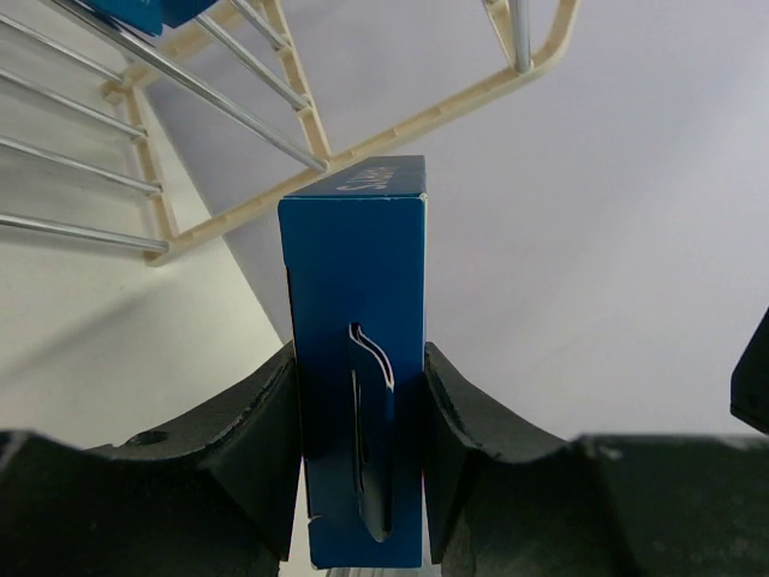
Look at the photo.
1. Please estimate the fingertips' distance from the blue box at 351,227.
5.6 cm
